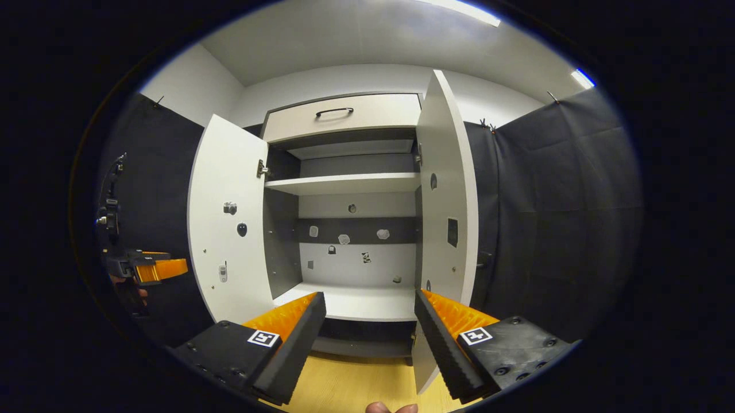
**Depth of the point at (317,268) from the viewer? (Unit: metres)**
Approximately 0.761 metres.

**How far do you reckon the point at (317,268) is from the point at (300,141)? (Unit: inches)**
Straight line: 23.2 inches.

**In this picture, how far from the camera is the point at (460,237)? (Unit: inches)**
I'd say 8.1 inches.

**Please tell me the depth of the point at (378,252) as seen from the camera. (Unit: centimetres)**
The camera is 75.5 centimetres from the point at (378,252).

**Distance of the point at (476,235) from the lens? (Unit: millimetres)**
Roughly 185 millimetres from the viewpoint.

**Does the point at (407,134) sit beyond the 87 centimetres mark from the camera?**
no

